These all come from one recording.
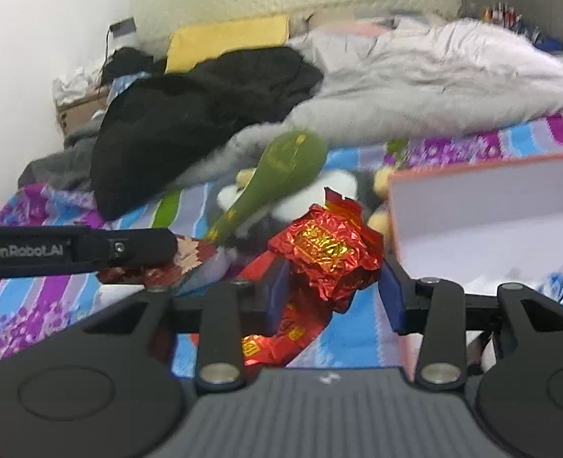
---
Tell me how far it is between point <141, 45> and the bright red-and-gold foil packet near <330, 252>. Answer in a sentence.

The direct distance between point <141, 45> and the bright red-and-gold foil packet near <330, 252> works out to 215 centimeters.

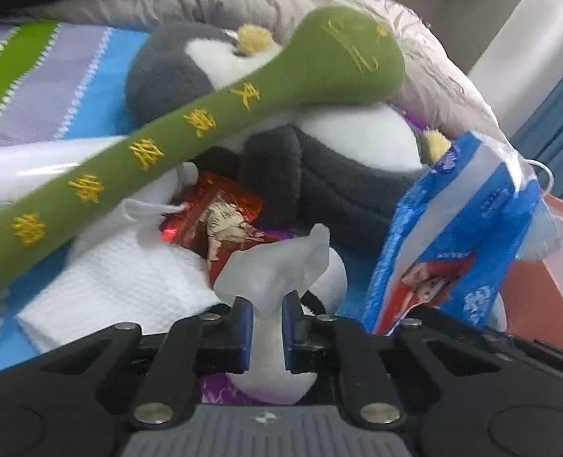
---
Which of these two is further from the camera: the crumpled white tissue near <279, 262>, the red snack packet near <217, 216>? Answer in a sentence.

Comparing the crumpled white tissue near <279, 262> with the red snack packet near <217, 216>, the object at greater depth is the red snack packet.

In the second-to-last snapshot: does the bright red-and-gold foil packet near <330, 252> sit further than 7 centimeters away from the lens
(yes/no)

Yes.

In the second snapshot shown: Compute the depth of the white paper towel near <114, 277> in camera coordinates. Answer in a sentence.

The depth of the white paper towel near <114, 277> is 20 centimeters.

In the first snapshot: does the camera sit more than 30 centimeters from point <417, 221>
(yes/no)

Yes.

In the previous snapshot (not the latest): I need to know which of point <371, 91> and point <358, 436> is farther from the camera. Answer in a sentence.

Looking at point <371, 91> and point <358, 436>, the one further back is point <371, 91>.

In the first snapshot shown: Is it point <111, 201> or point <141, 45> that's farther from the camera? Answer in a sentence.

Between point <111, 201> and point <141, 45>, the greater distance from the camera belongs to point <141, 45>.

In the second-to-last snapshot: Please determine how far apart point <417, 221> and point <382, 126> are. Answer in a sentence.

The direct distance between point <417, 221> and point <382, 126> works out to 27 centimeters.

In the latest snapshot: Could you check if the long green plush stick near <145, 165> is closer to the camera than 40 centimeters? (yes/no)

Yes.

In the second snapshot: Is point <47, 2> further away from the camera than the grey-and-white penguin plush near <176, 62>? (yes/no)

Yes.

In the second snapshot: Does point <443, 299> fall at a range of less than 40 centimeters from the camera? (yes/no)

Yes.

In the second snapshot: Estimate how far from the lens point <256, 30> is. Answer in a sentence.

Point <256, 30> lies at roughly 27 centimeters from the camera.

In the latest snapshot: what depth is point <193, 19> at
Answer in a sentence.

From the lens, point <193, 19> is about 40 centimeters away.

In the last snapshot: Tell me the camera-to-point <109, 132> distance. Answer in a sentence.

In camera coordinates, point <109, 132> has a depth of 28 centimeters.

